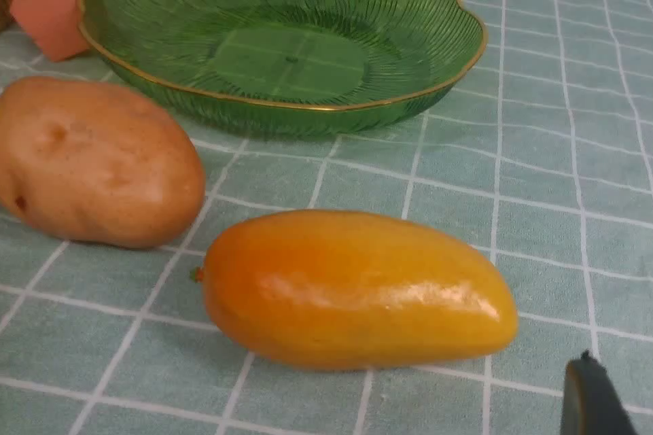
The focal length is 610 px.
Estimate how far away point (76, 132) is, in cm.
24.1
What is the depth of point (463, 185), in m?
0.342
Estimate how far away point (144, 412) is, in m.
0.221
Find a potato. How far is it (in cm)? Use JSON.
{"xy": [83, 157], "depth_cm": 23.9}
